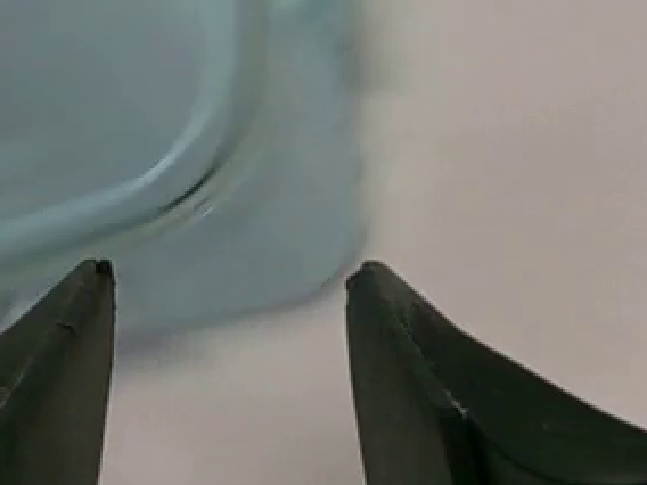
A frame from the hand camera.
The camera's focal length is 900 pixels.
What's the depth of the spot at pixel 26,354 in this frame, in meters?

about 0.100 m

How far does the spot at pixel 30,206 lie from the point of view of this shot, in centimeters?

about 26.5 cm

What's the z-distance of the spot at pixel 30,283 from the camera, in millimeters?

about 300 mm

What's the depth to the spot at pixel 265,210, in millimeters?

about 297 mm

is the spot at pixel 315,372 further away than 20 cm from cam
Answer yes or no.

yes

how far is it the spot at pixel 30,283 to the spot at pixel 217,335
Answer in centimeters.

about 9.7 cm

